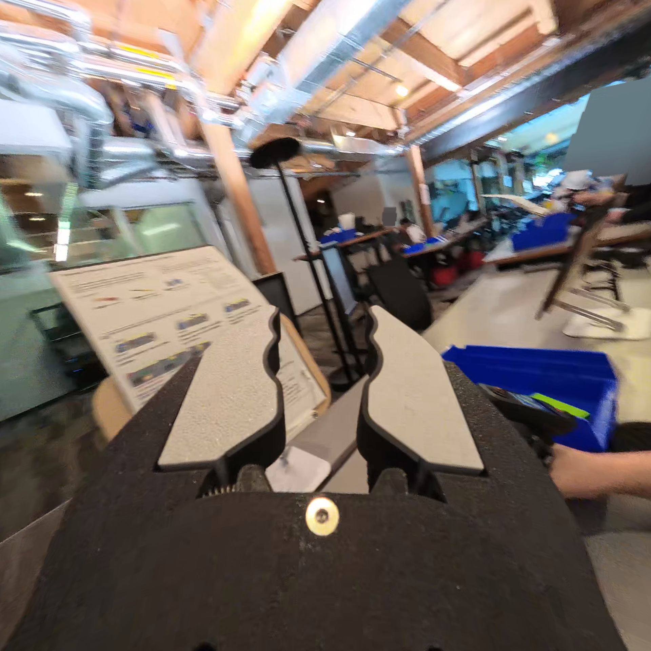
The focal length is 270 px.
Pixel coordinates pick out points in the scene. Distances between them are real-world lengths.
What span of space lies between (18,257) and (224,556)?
275.16 inches

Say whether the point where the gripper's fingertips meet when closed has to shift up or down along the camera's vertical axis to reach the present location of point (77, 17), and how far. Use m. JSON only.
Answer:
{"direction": "up", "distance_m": 2.011}

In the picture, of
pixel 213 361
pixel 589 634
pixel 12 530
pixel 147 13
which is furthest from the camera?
pixel 147 13

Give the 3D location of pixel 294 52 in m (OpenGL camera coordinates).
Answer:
(-0.263, 2.337, -2.340)

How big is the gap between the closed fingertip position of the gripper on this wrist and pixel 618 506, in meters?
0.499

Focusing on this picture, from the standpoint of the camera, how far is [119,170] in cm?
287.8

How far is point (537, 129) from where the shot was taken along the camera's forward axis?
4.994 metres

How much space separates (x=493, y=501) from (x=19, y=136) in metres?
3.064

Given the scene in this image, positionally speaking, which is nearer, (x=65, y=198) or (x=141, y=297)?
(x=141, y=297)

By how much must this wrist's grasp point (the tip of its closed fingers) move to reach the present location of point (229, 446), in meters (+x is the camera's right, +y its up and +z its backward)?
(-0.022, -0.036, 0.079)

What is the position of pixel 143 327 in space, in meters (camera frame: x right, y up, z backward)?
(-0.286, -0.002, -0.429)

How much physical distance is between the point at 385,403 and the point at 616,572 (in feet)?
1.469

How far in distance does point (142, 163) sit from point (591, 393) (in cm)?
404.6

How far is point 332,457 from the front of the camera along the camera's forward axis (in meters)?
0.591

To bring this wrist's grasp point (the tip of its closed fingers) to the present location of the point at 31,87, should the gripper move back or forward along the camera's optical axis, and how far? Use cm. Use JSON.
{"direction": "forward", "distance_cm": 160.8}

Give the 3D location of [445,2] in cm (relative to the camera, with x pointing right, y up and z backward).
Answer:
(106.7, 286.8, -242.5)

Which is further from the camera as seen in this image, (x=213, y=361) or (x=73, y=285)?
(x=73, y=285)

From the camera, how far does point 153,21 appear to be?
2.338 metres

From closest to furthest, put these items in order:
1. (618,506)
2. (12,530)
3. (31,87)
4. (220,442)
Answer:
(220,442)
(618,506)
(31,87)
(12,530)

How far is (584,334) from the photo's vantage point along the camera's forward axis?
808 millimetres

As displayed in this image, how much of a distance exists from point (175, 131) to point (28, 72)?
121.2 centimetres

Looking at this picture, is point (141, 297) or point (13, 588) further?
point (13, 588)

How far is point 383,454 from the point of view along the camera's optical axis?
0.229ft

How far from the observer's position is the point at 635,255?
119.2cm

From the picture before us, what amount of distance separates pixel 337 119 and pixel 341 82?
46.9 centimetres

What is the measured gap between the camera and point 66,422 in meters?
3.880

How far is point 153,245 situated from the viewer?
3900 millimetres
